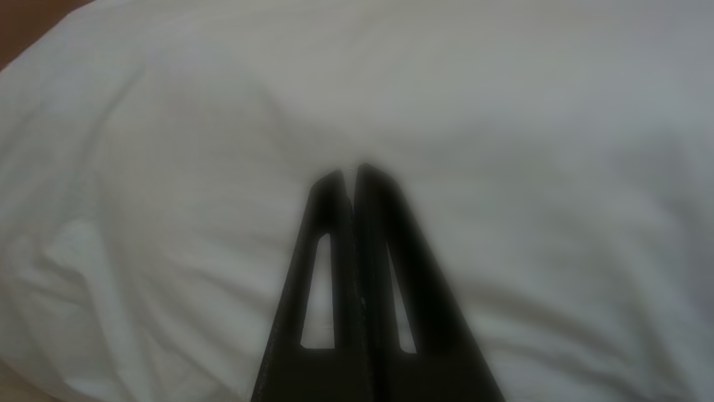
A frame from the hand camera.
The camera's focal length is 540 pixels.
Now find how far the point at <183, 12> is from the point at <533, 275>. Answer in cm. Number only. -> 46.5
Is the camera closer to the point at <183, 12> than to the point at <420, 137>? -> No.
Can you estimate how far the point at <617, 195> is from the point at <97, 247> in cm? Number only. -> 51.0
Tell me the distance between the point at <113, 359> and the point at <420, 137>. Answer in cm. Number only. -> 40.0
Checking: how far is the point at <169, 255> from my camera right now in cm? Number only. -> 51.4
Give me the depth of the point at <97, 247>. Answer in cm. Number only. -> 54.6
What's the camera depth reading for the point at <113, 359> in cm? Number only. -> 55.5
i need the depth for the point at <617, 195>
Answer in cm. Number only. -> 48.8
